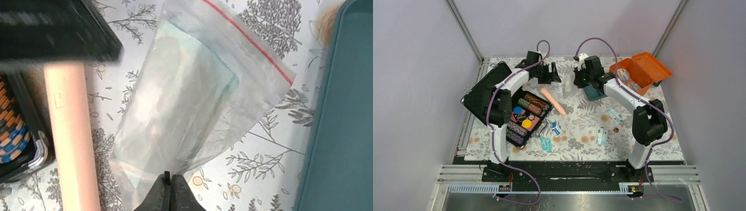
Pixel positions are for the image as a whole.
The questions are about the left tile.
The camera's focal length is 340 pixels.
How far off is the surface at [103, 94] from whoever took this picture? Answer: Somewhere near 315 mm.
Could you tell me how far apart the surface at [37, 134] and the surface at [75, 200] really are? Answer: Just about 65 mm.
What's the z-distance of the surface at [92, 45] from the camera? Answer: About 181 mm from the camera.
I'd like the distance from the camera to the surface at [75, 200]. Answer: The surface at [75, 200] sits about 276 mm away.
Can you tell how far the surface at [37, 134] is from the camera? Answer: Around 282 mm.
What is the Euclidean distance between the surface at [314, 98] and the surface at [103, 94]? Answer: Straight line: 186 mm.
